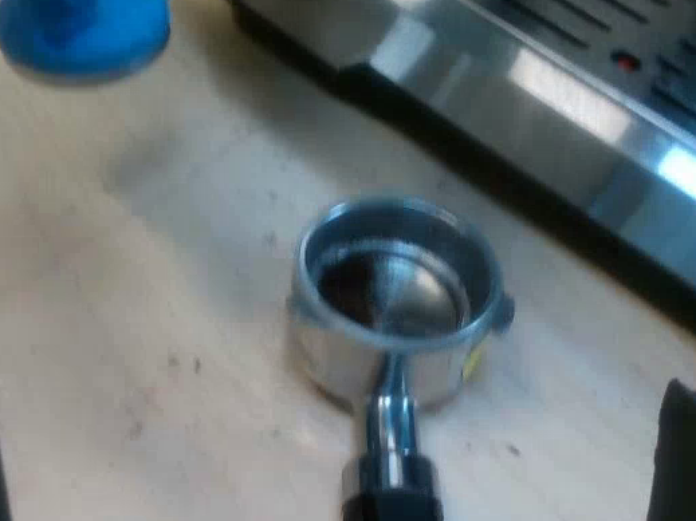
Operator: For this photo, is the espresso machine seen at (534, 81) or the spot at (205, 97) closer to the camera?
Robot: The espresso machine seen at (534, 81)
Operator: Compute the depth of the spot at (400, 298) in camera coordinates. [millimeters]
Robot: Approximately 248 millimeters
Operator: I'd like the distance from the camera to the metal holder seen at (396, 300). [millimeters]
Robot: Approximately 247 millimeters
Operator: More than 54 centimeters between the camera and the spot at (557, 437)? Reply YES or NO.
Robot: NO
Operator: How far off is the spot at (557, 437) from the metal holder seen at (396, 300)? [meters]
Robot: Approximately 0.063 meters
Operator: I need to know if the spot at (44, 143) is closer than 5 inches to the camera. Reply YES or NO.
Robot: NO
